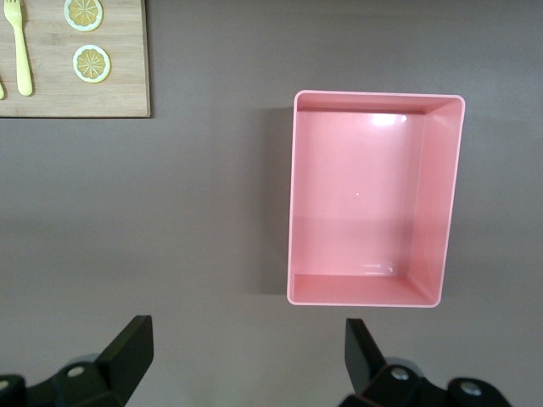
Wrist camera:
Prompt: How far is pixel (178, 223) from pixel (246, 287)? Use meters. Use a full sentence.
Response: Between pixel (178, 223) and pixel (246, 287), the distance is 0.172 m.

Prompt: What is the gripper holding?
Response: Nothing, it's empty

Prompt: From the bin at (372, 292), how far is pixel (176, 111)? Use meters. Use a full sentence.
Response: distance from the bin at (372, 292) to pixel (176, 111) is roughly 0.452 m

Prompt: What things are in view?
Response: An empty pink bin, a wood-look board with yellow citrus slices and a yellow fork on it, and two black gripper fingers are on or over a grey surface.

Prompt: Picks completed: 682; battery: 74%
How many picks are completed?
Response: 682 picks

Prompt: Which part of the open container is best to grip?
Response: Rim

